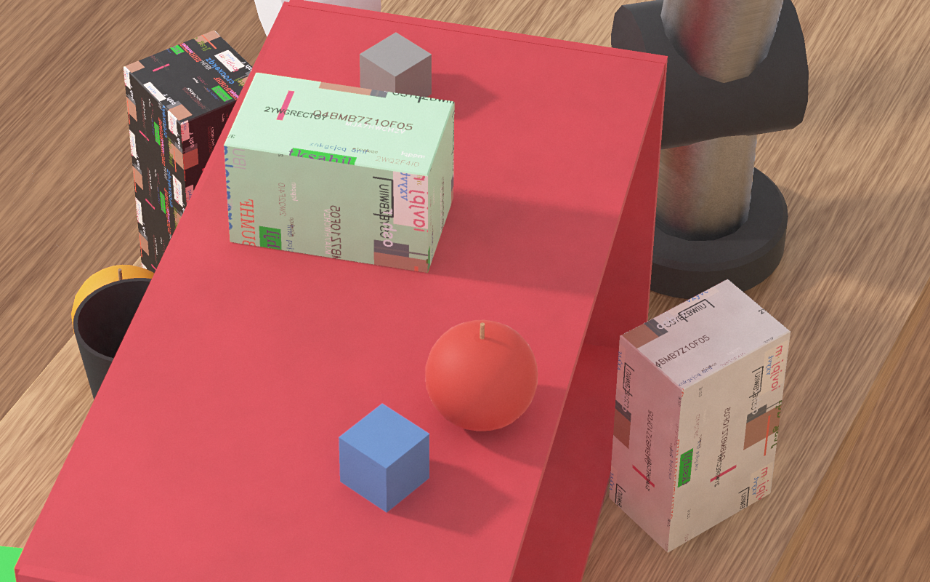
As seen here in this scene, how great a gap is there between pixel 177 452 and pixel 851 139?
794mm

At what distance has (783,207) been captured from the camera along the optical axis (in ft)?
6.663

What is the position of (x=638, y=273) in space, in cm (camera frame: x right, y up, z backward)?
(11.8, 1.2, -190.7)

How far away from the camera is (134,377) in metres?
1.568

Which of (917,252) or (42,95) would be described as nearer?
(917,252)

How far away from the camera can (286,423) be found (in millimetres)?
1542

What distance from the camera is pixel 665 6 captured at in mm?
1885

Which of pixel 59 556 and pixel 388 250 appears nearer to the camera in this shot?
pixel 59 556

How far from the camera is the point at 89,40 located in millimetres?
3520

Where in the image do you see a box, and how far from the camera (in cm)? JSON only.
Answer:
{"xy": [697, 414], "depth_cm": 175.3}

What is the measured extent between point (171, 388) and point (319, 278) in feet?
0.398

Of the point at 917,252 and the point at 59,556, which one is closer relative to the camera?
the point at 59,556

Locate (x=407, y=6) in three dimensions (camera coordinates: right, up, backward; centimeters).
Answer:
(-4.7, 23.1, -226.1)

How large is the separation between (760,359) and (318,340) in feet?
1.051

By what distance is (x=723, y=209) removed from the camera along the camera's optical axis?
198.6cm

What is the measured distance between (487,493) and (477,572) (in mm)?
57

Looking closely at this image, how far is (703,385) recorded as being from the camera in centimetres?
173.9

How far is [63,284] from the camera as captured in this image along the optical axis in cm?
318.7
